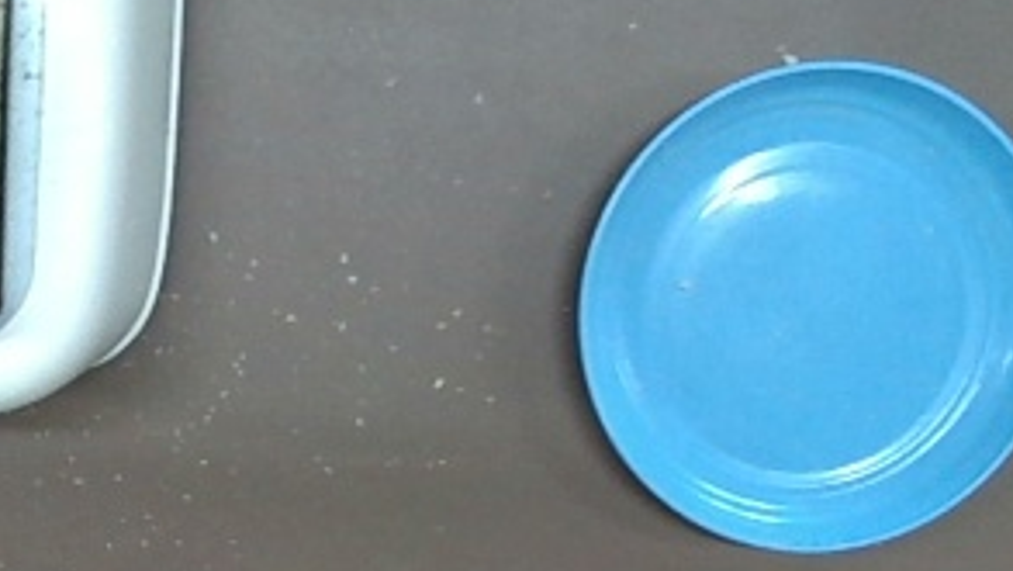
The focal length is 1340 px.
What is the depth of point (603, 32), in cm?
54.0
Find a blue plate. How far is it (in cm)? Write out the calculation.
Location: (828, 285)
Opposite edges: (824, 64), (824, 548)
Span in the image = 548 - 64 = 484 px
Real span ~ 19.7 cm
Depth = focal length * real span / span in the image = 1340 * 19.7 / 484 = 54.5 cm
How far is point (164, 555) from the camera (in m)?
0.567
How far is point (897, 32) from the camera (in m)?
0.546
